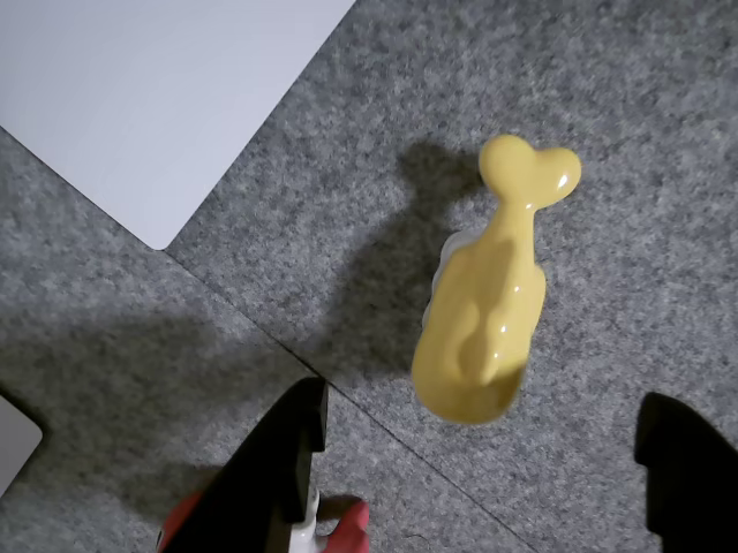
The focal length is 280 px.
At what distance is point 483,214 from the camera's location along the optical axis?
0.537 feet

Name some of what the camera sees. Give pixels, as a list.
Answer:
- pink-red sushi (346, 520)
- egg sudhi (486, 310)
